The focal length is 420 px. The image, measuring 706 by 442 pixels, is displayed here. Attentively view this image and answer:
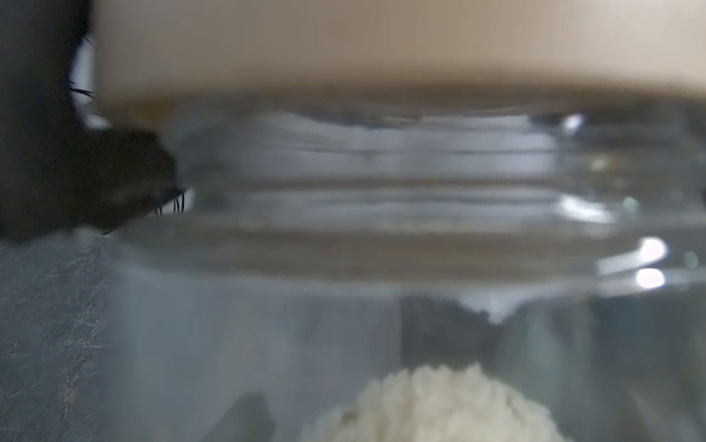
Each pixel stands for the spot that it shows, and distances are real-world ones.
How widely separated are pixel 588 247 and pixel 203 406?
5.6 cm

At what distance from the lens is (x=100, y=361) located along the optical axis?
1.728 ft

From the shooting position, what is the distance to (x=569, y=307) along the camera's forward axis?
5.1 cm

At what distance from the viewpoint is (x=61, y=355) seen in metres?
0.526

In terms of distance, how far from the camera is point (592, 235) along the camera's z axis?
49 millimetres

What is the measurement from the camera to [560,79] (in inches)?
1.38

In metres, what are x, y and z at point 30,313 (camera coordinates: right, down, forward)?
(-0.354, 0.093, 0.570)

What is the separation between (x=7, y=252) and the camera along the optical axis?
651 millimetres

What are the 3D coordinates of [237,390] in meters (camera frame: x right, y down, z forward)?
(-0.014, 0.020, 0.061)

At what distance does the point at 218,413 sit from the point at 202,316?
12 mm

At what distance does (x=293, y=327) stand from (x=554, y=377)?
3.4 cm

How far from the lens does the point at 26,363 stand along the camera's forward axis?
1.685 ft

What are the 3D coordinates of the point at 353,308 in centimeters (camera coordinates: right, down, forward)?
(0.1, 1.0, 5.5)

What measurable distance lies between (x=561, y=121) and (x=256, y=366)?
0.159 ft

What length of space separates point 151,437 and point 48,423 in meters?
0.479

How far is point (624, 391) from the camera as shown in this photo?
0.052m

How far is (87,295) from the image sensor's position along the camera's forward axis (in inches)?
23.79
